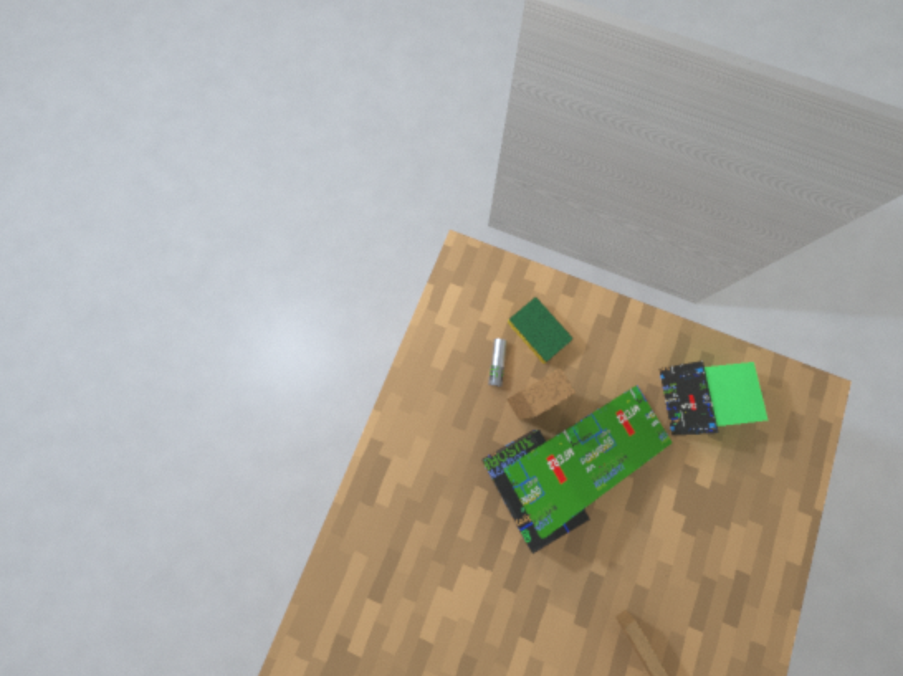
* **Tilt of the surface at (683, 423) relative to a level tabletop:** 61 degrees
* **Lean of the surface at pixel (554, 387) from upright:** 90 degrees
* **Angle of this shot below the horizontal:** 80 degrees
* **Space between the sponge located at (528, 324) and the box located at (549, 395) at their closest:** 2.8 centimetres
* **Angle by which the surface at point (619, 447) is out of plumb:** 69 degrees
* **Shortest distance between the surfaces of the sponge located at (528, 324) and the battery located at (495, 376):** 2.1 centimetres
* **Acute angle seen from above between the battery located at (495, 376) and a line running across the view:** 82 degrees
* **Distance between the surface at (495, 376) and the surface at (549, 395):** 17.5 centimetres
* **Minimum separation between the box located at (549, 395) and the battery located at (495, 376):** 2.0 centimetres
